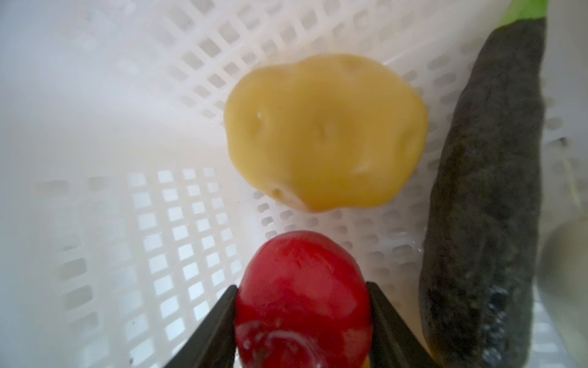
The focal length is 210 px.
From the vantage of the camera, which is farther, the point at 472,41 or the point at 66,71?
the point at 472,41

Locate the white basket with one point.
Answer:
(159, 223)

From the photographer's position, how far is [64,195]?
80 mm

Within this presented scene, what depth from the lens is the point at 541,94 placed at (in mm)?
80

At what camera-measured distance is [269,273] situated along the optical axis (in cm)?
7.4

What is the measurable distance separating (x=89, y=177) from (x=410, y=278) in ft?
0.547

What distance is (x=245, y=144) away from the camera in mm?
93

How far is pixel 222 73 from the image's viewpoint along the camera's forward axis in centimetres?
10.1

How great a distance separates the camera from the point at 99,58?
0.080 metres

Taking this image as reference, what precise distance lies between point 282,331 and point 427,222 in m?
0.095

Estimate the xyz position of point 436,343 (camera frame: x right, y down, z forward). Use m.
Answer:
(0.058, 0.066, 0.088)

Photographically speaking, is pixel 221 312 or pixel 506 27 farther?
pixel 506 27

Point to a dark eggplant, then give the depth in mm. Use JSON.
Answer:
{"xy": [487, 191], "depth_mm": 79}

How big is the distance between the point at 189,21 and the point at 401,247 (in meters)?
0.145

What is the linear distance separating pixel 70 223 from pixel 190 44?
8.1cm

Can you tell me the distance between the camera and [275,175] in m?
0.092

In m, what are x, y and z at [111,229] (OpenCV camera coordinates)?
(-0.083, 0.021, 0.090)

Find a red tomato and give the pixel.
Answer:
(302, 270)

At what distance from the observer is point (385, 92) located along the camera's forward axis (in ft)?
0.247

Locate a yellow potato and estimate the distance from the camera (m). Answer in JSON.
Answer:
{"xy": [325, 133], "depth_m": 0.079}
